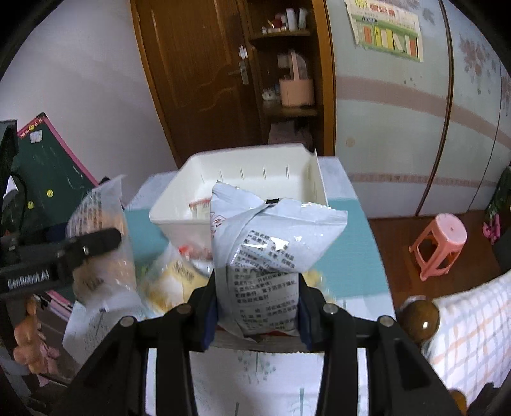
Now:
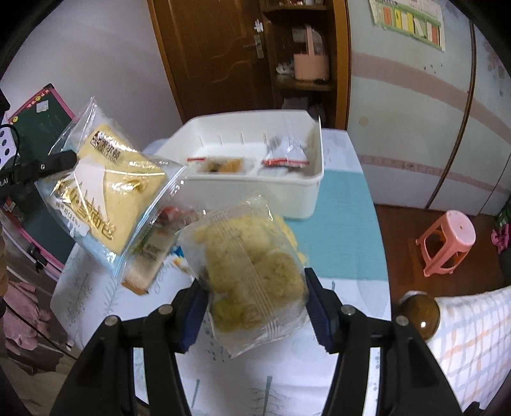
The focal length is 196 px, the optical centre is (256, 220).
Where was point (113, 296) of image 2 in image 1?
hidden
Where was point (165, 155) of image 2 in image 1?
[171, 198]
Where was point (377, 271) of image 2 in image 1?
[380, 286]
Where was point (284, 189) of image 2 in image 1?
hidden
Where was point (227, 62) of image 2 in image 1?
[214, 90]
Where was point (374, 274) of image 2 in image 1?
[377, 289]
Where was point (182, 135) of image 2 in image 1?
[185, 175]
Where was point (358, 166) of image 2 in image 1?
[352, 191]
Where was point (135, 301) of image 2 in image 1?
hidden
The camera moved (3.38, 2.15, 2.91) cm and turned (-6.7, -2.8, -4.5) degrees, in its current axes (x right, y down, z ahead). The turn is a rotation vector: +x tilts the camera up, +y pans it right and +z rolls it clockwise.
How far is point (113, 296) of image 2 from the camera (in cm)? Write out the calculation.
In image 1: hidden, so can't triangulate
Depth by eye ≈ 24.5 cm
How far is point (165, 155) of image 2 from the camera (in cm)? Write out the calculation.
In image 1: (171, 198)
Lens distortion: too large to triangulate
Depth by eye ≈ 36.4 cm
